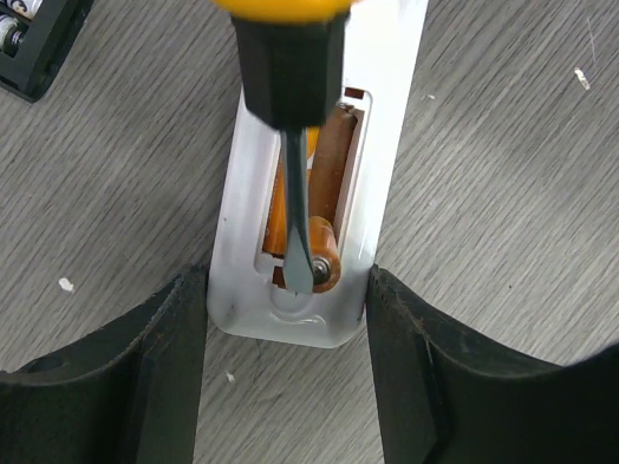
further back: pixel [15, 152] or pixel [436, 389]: pixel [15, 152]
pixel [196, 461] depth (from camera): 6.4 inches
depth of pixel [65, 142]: 5.5 inches
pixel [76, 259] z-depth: 5.8 inches
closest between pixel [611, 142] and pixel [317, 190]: pixel [317, 190]
